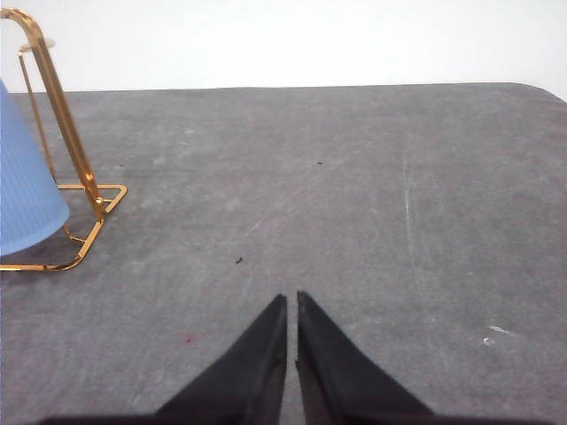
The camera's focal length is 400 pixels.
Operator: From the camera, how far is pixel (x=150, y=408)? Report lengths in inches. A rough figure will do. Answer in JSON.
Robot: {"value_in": 8}
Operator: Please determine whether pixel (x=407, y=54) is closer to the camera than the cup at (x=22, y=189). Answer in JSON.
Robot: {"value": false}
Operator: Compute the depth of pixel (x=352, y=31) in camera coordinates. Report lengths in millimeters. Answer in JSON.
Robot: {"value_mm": 633}
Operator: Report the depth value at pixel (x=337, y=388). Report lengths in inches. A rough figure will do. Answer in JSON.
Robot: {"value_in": 3}
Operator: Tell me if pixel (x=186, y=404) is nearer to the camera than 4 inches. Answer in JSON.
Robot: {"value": true}
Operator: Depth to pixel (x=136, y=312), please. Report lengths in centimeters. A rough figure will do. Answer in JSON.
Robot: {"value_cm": 27}
